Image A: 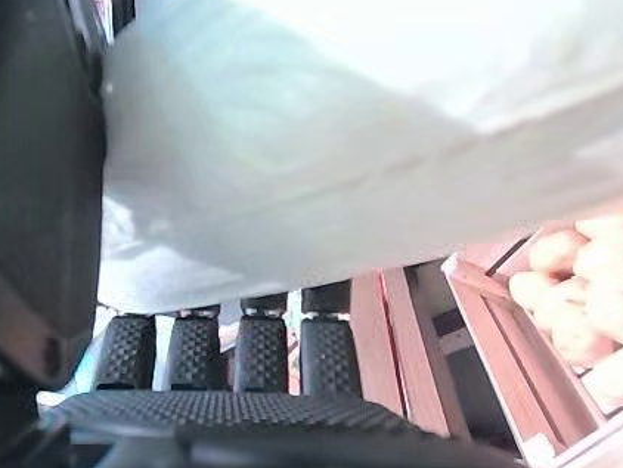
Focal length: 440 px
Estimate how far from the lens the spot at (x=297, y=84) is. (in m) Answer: 0.080 m.
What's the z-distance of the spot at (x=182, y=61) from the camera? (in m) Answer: 0.080 m.
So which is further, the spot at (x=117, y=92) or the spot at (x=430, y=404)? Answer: The spot at (x=430, y=404).
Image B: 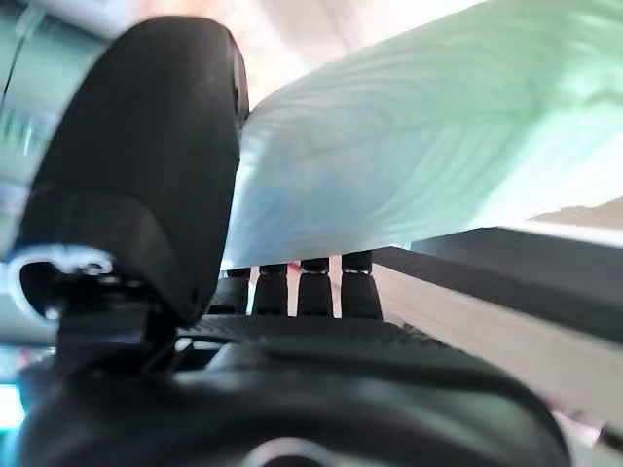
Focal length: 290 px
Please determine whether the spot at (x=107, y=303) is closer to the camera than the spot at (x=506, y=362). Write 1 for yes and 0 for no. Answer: 1
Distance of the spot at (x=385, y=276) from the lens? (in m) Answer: 0.303 m.
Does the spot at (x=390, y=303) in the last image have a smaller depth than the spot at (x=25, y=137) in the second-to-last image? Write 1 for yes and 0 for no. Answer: 0
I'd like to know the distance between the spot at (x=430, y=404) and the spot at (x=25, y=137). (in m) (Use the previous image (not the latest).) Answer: 0.455 m.
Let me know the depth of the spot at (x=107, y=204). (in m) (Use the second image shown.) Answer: 0.049 m.
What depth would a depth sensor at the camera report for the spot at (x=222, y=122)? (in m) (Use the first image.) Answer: 0.081 m.
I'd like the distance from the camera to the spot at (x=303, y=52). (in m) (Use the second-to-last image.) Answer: 0.079 m.
